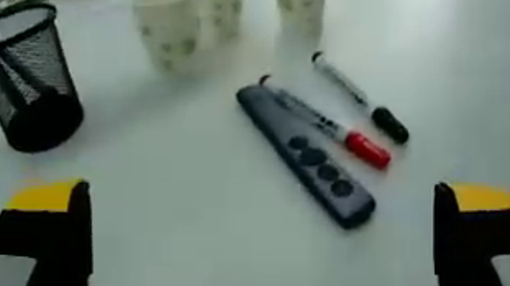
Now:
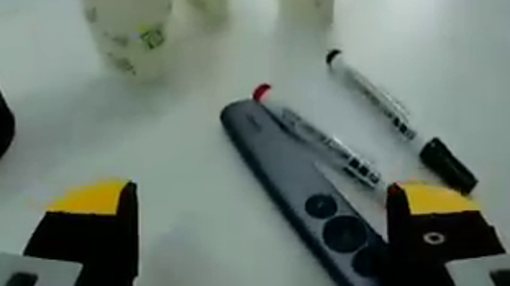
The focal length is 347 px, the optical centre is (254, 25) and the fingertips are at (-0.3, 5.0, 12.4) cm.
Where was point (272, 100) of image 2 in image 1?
[272, 84]
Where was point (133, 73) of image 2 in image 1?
[173, 70]
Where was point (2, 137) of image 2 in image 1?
[75, 119]
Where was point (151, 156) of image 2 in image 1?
[187, 125]
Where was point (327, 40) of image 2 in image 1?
[317, 45]
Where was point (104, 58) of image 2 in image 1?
[153, 59]
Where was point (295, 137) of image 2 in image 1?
[287, 107]
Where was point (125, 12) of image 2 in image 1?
[169, 28]
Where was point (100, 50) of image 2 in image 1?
[151, 54]
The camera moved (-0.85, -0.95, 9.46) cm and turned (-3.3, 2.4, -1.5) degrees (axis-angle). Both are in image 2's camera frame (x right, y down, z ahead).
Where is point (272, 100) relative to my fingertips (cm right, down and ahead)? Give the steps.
In image 1: (272, 84)
Lens distortion: small
With the camera's turn undone = (272, 84) rotated by (3.3, -2.4, 1.5) degrees = (256, 64)
Parallax in y = 64 - 100 = -36 px
Pixels from centre = 64 - 25 = 39 px
Depth = (focal length * move down - pixels from centre * move ahead) / parallax = (347 * (-0.95) - 39 * 9.46) / (-36) = (-329.65 - 368.94) / (-36) = -698.59 / (-36) = 19.4 cm
Right of the camera = (x - centre x) * depth / focal length = (272 - 254) * 19.4 / 347 = 1.0 cm
Down from the camera = (y - centre y) * depth / focal length = (100 - 25) * 19.4 / 347 = 4.2 cm
Offset = (right, down, depth) - fingertips = (1.0, 4.2, 19.4) - (-0.3, 5.0, 12.4) = (1.3, -0.8, 7.0) cm
If I closed now, would that point be between the fingertips? no
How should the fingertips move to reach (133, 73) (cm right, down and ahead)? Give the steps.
In image 1: (173, 70)
Lens distortion: too large to triangulate
Estimated depth: about 21.7 cm
Right of the camera: about -7.9 cm
Down from the camera: about 3.1 cm
Offset = (right, down, depth) - fingertips = (-7.9, 3.1, 21.7) - (-0.3, 5.0, 12.4) = (-7.6, -1.9, 9.3) cm
If I closed now, would that point be between the fingertips? no
